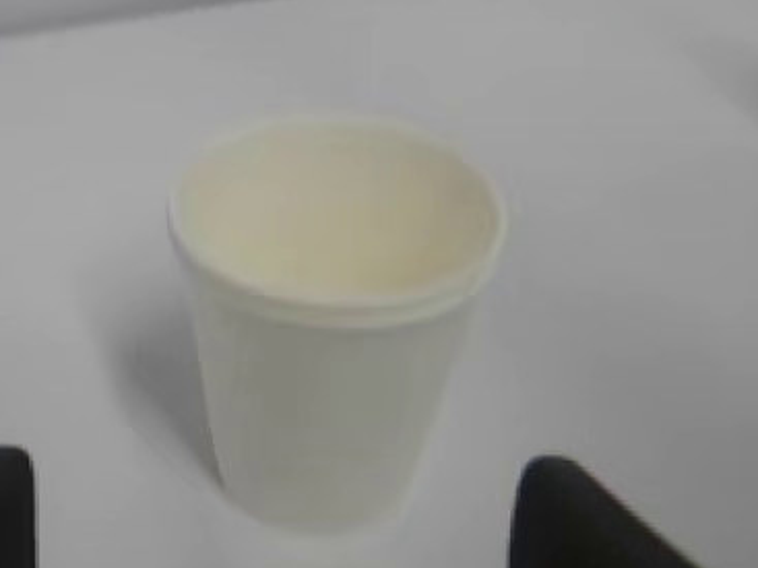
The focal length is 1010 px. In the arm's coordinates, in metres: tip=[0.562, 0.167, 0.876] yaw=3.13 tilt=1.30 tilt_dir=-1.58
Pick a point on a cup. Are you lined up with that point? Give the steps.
Cup: pixel (335, 317)
Spot straight below the gripper: below the image
Error right in the image ≈ 0.010 m
Error up in the image ≈ 0.062 m
Image right, in the arm's axes = (cos(yaw), sin(yaw)) = (cos(3.13), sin(3.13)) = (-1.000, 0.012)
Image up, in the arm's axes = (-sin(yaw), cos(yaw)) = (-0.012, -1.000)
Move = error right * image right + error up * image up = 0.010 * (-1.000, 0.012) + 0.062 * (-0.012, -1.000) = (-0.011, -0.062) m
Target = tip + move = (0.562, 0.167) + (-0.011, -0.062) = (0.551, 0.105) m
Distance to move = sqrt((-0.011)^2 + (-0.062)^2) = 0.063 m
Lined up (within 0.02 m)? 0.063 >= 0.02, so no
